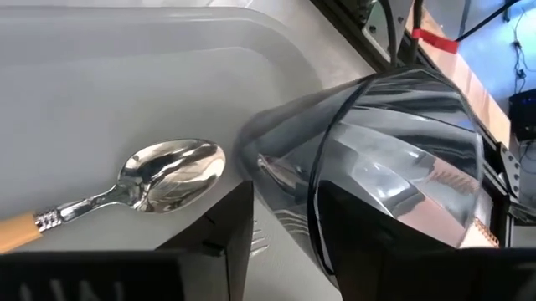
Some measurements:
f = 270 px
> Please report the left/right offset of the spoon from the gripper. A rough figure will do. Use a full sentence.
The side offset from the fingertips to the spoon works out to 3 inches left.
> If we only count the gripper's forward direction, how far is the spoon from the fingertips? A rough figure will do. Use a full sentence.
Ignoring sideways offset, the spoon is ahead of the fingertips along the gripper's axis by 2 inches.
